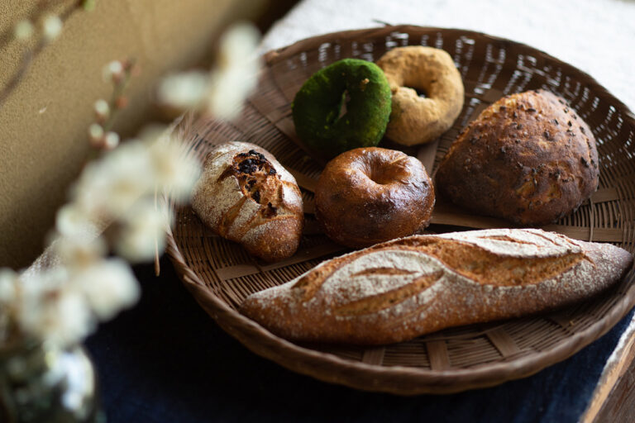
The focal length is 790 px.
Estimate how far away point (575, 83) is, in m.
0.79
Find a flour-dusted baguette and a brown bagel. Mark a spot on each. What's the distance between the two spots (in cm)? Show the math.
Flour-dusted baguette: at (436, 285), depth ~ 58.6 cm
Brown bagel: at (373, 197), depth ~ 65.9 cm
Offset in the image plane ~ 7.9 cm
Depth offset = 65.9 - 58.6 = 7.3 cm
Straight-line distance = sqrt(offset in the image plane**2 + depth offset**2) = sqrt(7.9**2 + 7.3**2) = 10.8 cm
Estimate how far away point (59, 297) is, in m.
0.38
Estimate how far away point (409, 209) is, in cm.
66.6
